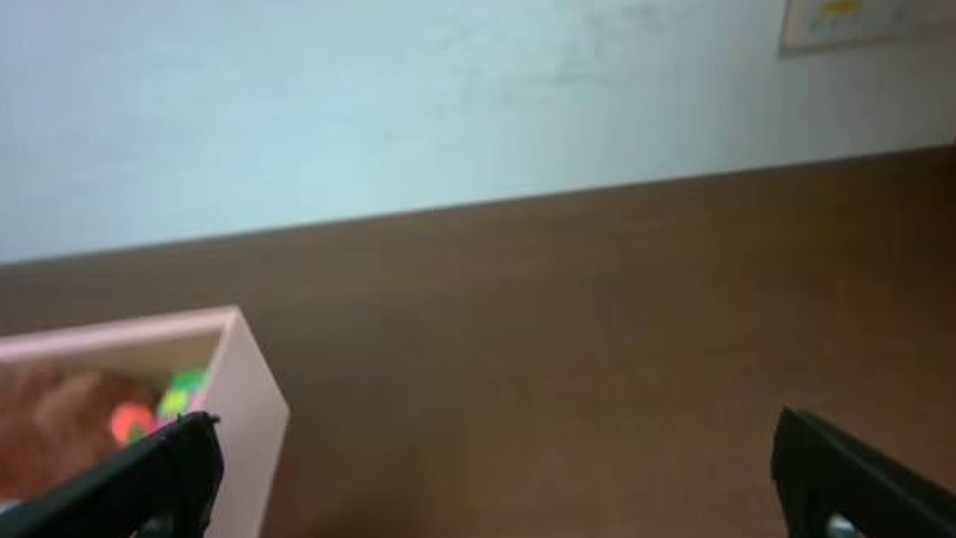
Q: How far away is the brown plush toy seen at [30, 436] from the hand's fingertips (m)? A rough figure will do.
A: 0.34
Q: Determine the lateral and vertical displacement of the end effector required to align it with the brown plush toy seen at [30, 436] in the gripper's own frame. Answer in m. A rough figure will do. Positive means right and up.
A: [-0.26, -0.16]
